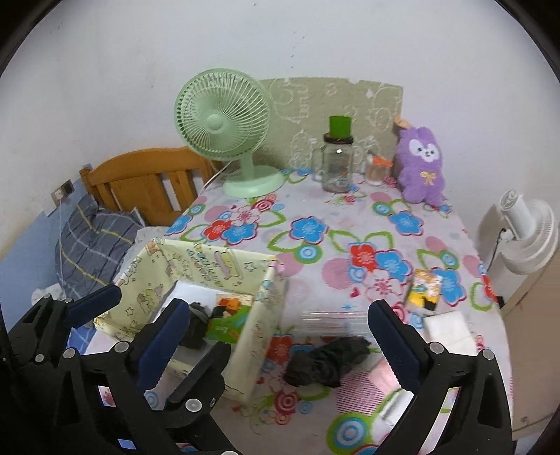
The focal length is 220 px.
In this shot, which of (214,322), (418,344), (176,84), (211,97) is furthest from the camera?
(176,84)

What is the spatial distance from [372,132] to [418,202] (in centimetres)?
23.4

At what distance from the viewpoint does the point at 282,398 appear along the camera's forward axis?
0.658ft

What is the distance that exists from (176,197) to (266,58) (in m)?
0.62

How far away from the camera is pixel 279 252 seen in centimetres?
38.0

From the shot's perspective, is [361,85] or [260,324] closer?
[260,324]

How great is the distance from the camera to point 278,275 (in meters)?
0.24

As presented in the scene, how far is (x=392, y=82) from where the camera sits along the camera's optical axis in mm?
397

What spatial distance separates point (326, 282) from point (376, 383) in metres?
0.17

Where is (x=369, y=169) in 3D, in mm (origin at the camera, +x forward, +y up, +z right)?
(523, 190, 244)

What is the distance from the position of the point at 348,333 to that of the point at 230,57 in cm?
70.5

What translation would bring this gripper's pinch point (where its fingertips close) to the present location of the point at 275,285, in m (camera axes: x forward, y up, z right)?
(0.103, -0.013, -0.004)

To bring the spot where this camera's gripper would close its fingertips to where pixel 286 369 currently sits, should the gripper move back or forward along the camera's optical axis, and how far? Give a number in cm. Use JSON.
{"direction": "forward", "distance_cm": 7.6}

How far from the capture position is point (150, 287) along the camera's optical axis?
277mm

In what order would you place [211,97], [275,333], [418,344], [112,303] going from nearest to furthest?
1. [418,344]
2. [112,303]
3. [275,333]
4. [211,97]

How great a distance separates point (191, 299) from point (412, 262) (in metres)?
0.38

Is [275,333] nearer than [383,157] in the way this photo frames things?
Yes

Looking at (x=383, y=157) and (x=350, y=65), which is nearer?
(x=350, y=65)

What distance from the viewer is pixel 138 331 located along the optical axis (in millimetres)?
243

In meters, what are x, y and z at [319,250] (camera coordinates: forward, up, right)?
(0.376, -0.018, 0.072)

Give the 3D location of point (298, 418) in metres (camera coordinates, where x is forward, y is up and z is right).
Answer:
(0.180, -0.200, 0.023)

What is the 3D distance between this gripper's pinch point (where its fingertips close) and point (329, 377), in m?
0.14

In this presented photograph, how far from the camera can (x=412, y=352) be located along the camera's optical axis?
2.50 inches

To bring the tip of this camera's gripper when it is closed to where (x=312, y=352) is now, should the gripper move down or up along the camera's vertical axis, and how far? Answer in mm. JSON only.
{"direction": "down", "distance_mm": 96}

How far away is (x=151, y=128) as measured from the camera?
0.63 meters

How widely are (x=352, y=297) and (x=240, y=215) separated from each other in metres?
0.30

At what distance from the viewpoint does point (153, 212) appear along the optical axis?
885 millimetres
